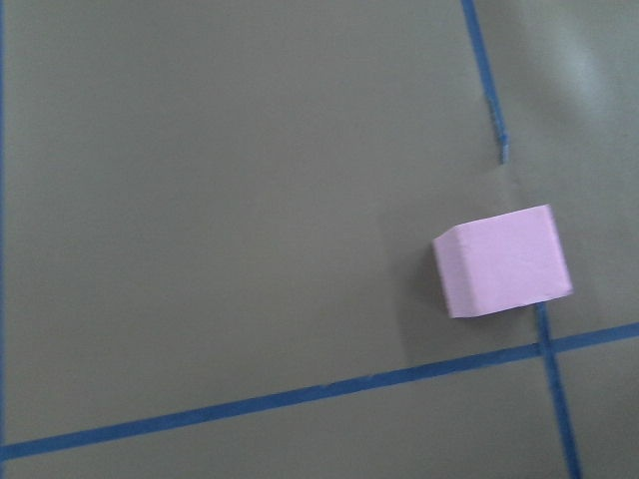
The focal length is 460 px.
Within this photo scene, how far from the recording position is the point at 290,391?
34.5 cm

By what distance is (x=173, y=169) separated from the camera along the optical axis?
0.375 meters

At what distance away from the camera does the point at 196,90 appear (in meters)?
0.388

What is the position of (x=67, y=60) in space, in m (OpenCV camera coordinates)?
(-0.214, -0.154, 0.391)

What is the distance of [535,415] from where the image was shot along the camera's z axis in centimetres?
34.5

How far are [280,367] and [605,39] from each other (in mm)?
394

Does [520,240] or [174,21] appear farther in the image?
[174,21]

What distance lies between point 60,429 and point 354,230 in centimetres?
26.4

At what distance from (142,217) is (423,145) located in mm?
235

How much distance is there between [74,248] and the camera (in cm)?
36.2

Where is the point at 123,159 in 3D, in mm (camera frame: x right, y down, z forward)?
(-159, -67, 376)

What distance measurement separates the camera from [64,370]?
0.345 m

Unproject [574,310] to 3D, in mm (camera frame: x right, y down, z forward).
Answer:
(198, 54, 360)

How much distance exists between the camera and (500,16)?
0.405 metres

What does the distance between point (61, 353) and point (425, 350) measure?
27.4 cm

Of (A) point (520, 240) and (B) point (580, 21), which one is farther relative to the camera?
(B) point (580, 21)

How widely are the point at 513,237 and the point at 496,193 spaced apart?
77 mm

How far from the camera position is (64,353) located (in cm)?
34.7

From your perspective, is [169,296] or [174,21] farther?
[174,21]

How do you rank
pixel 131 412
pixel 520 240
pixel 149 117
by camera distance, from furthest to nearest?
pixel 149 117, pixel 131 412, pixel 520 240

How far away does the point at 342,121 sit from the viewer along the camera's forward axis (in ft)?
1.266

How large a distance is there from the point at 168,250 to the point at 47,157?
0.128 m

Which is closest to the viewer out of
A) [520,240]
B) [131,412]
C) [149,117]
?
[520,240]
